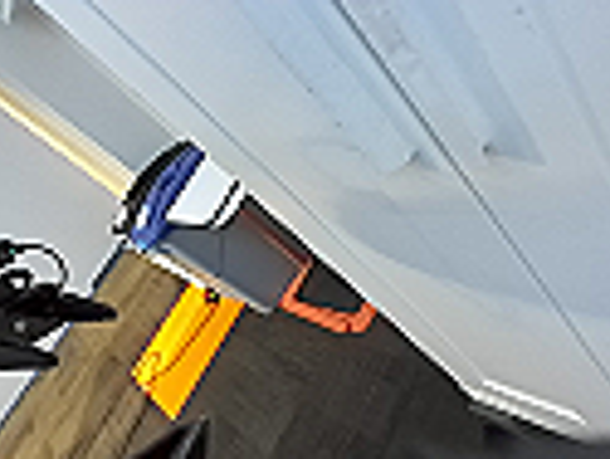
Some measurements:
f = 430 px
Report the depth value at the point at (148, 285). ~277.2 centimeters
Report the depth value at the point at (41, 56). ~165.3 centimeters
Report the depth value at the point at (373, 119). ~35.3 centimeters
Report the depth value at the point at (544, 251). ~40.0 centimeters
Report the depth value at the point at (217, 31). ~37.9 centimeters
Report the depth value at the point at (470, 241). ~45.6 centimeters
